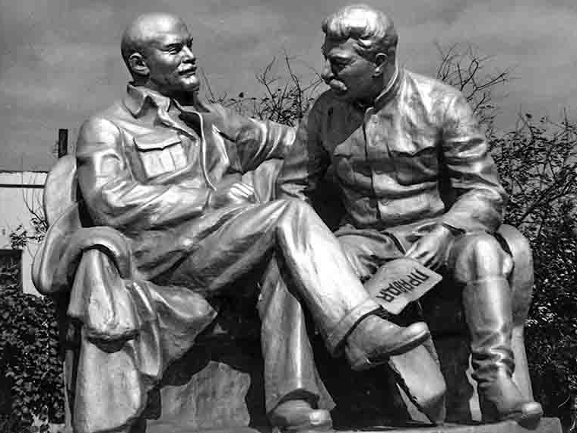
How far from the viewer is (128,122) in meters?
5.18

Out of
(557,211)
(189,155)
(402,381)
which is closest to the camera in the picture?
(402,381)

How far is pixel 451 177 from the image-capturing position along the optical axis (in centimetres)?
489

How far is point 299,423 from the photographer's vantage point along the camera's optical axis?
159 inches

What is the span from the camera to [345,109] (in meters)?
5.05

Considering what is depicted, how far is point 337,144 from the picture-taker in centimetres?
502

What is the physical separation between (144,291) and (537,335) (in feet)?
15.3

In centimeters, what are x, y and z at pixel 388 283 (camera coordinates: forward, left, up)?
(436, -40, -27)

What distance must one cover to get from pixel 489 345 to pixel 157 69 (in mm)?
2122

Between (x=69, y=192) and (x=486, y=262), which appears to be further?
(x=69, y=192)

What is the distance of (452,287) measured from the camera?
4.63m

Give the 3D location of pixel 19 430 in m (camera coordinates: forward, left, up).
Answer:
(8.24, 2.04, -1.62)

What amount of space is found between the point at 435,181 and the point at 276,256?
94 cm

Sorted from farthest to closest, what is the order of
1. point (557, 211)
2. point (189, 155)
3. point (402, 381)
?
point (557, 211)
point (189, 155)
point (402, 381)

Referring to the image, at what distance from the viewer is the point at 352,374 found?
15.3 ft

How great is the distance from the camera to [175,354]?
4.53 meters

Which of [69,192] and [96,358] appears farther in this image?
[69,192]

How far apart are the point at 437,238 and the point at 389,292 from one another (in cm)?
39

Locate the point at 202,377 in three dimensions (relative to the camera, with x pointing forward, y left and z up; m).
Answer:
(4.71, 0.37, -0.69)

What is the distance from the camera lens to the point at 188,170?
5.07m

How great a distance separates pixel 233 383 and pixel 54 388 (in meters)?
3.91

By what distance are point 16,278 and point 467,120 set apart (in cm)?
589

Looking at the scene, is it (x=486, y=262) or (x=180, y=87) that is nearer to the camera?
(x=486, y=262)
